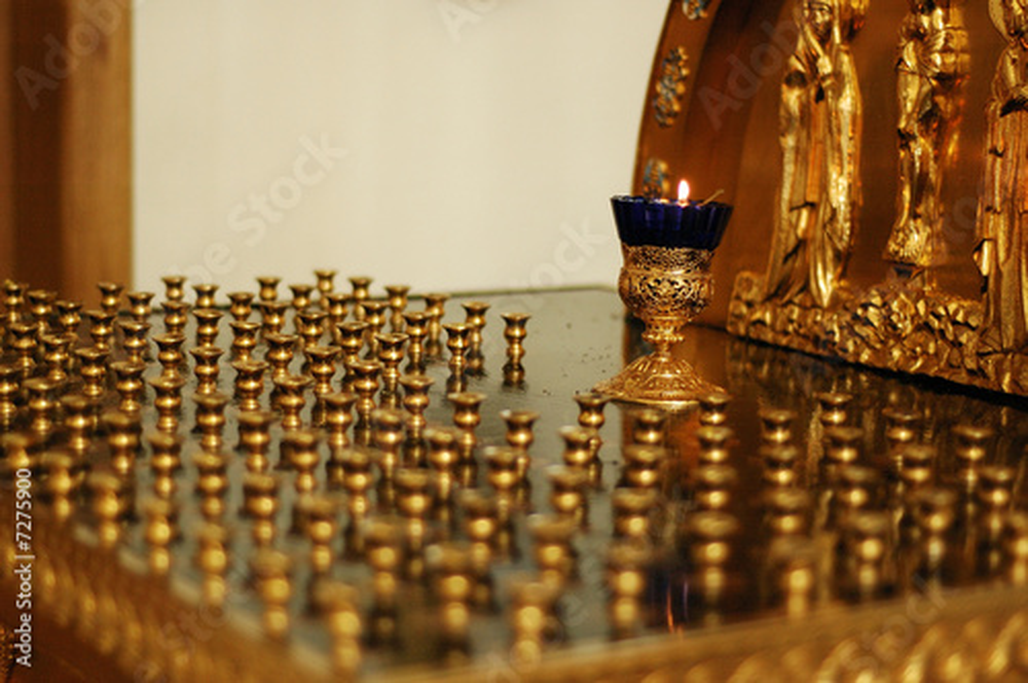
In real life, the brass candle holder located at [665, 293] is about 0.12 m long.
